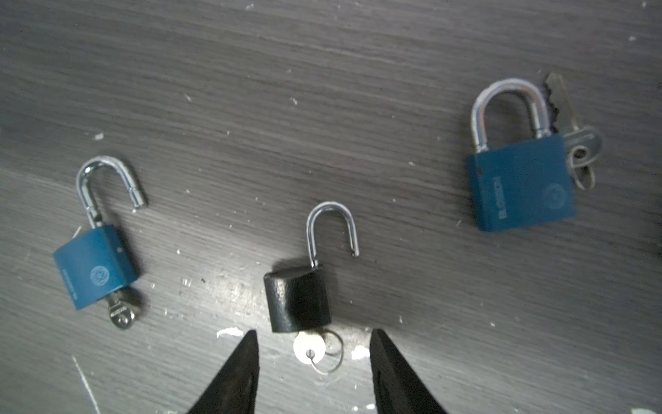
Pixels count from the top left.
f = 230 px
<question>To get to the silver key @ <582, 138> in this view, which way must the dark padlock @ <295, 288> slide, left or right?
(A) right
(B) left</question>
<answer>(A)</answer>
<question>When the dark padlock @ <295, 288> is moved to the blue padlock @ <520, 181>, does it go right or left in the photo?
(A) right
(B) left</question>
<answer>(A)</answer>
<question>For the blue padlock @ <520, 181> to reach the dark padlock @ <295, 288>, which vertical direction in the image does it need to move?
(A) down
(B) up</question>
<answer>(A)</answer>
